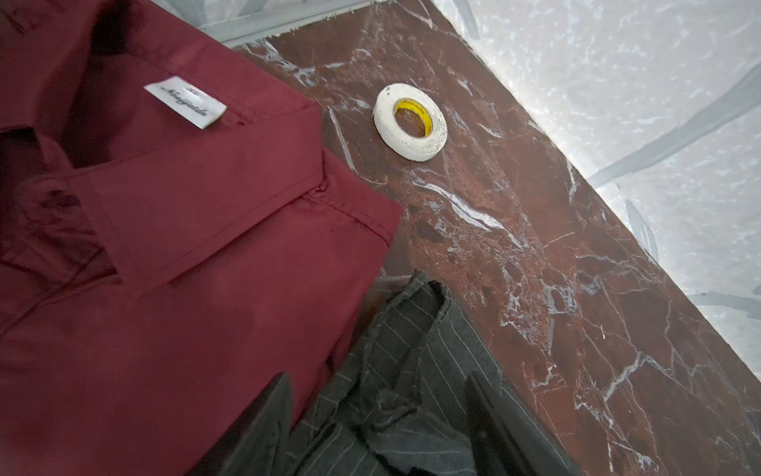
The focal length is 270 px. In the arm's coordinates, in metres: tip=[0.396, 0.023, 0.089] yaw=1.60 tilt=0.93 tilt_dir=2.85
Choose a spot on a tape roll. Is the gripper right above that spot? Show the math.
Tape roll: pixel (409, 121)
Where the gripper would land: (339, 381)
Error right in the image: about 0.066 m
Error up in the image: about 0.206 m
Image right, in the arm's axes = (cos(yaw), sin(yaw)) = (cos(1.60), sin(1.60)) = (-0.029, 1.000)
Image up, in the arm's axes = (-sin(yaw), cos(yaw)) = (-1.000, -0.029)
Move = error right * image right + error up * image up = 0.066 * (-0.029, 1.000) + 0.206 * (-1.000, -0.029) = (-0.208, 0.060) m
New position = tip + move = (0.396, 0.023) + (-0.208, 0.060) = (0.188, 0.083) m
Length of the move = sqrt((-0.208)^2 + 0.060^2) = 0.216 m
Lined up (within 0.02 m)? 0.216 >= 0.02, so no
